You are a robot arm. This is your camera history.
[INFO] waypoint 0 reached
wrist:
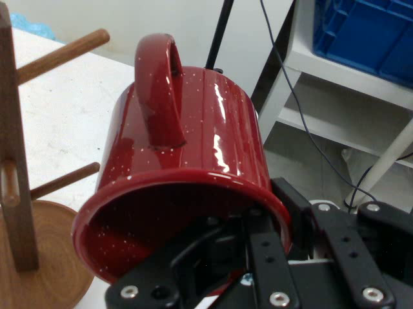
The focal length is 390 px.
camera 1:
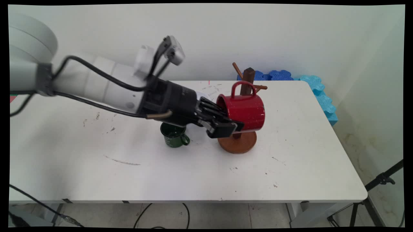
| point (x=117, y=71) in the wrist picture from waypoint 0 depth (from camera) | 27 inches |
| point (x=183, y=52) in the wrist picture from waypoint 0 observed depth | 43 inches |
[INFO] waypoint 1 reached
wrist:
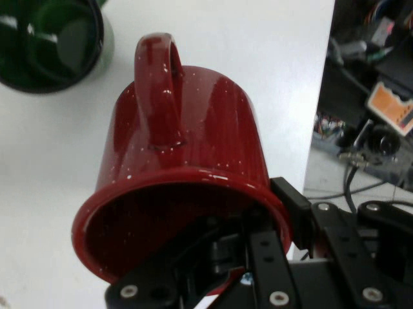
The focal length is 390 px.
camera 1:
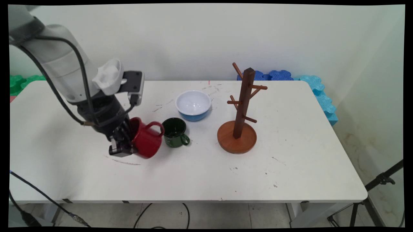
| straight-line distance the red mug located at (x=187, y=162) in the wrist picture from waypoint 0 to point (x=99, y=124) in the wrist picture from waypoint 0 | 19 inches |
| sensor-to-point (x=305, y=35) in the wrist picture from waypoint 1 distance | 14 inches |
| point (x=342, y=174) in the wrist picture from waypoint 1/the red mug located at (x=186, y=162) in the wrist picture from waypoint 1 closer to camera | The red mug located at (x=186, y=162) in the wrist picture from waypoint 1 |
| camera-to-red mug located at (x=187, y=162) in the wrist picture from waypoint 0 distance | 6 inches |
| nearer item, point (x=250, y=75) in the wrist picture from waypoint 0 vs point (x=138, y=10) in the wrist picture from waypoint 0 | Point (x=138, y=10) in the wrist picture from waypoint 0 |
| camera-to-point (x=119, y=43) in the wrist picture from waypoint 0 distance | 42 inches |
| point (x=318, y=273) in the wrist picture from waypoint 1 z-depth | 4 inches |
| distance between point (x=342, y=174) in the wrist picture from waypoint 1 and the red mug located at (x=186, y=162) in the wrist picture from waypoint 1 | 34 inches |
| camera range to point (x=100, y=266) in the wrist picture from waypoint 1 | 7 inches |
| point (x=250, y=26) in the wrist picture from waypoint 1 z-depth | 13 inches |
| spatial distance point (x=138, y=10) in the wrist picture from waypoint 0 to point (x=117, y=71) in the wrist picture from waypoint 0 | 15 inches |
